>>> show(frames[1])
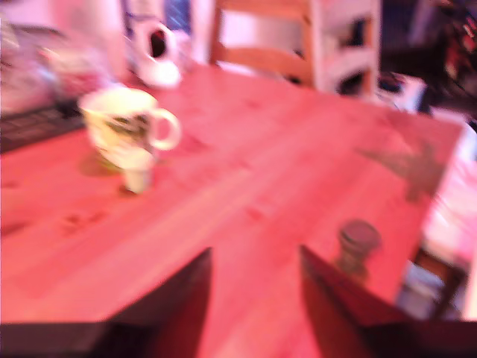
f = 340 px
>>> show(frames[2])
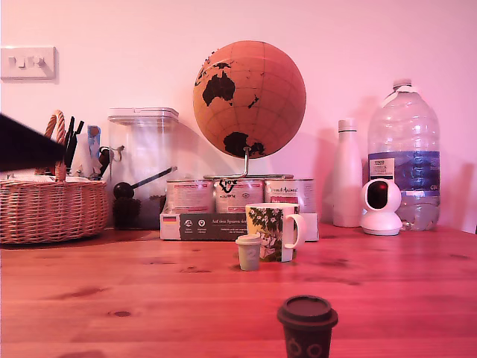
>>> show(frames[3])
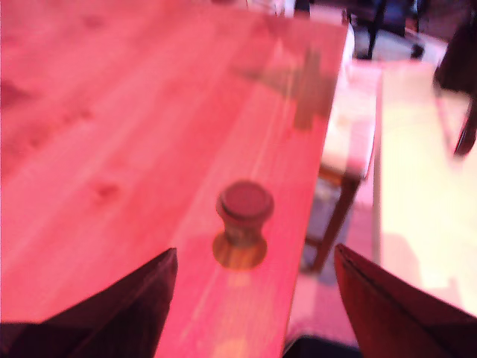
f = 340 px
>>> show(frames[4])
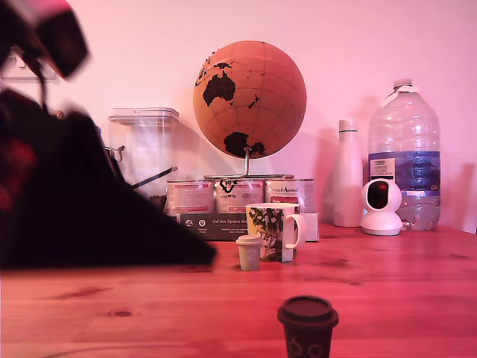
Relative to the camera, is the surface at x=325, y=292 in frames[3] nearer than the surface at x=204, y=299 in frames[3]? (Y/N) N
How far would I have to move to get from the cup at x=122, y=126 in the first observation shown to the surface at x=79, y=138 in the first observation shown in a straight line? I'd say 4.6 in.
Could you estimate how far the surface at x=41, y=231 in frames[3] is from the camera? I'd say 9.0 in.
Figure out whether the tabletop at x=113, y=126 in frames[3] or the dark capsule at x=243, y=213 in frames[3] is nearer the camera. The dark capsule, it seems.
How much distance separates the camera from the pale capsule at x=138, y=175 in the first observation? Looks like 15.0 in.
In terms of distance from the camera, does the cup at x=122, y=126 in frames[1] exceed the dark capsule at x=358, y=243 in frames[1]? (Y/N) Y
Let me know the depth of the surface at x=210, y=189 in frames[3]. Around 10.4 in.
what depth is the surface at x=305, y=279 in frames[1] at It's roughly 4.4 in from the lens.
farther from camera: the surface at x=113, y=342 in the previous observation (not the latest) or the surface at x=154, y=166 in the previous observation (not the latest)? The surface at x=154, y=166 in the previous observation (not the latest) is more distant.
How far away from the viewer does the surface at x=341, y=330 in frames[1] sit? 3.2 in, roughly.
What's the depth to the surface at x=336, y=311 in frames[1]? About 3.3 in.
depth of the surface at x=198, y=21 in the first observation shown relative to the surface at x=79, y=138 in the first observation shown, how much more Estimated 18.3 in.
